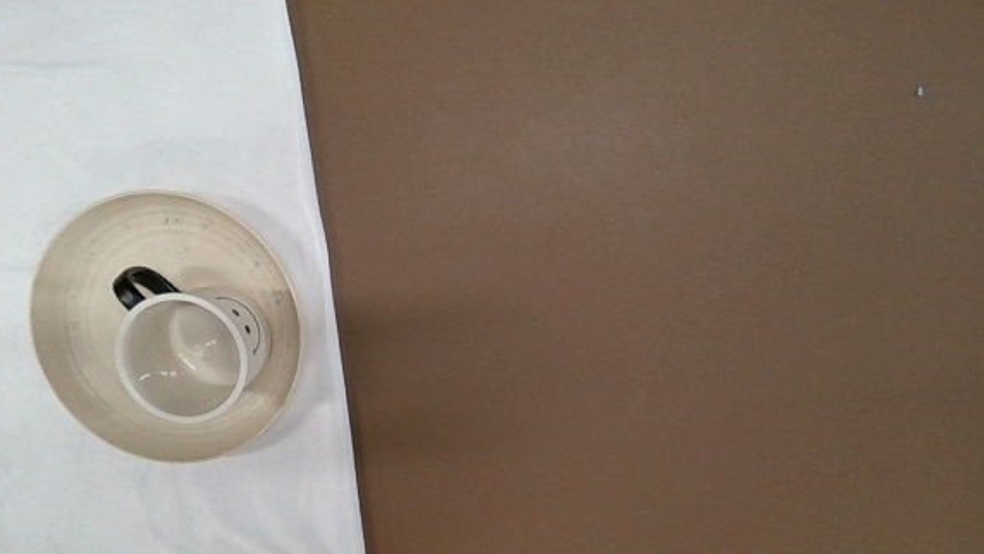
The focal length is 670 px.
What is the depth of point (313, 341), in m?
0.56
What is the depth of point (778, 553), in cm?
59.9
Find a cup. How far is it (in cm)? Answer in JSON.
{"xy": [191, 348], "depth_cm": 56.2}
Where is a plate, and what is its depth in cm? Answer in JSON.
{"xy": [171, 233], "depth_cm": 53.8}
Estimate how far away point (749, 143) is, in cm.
52.0
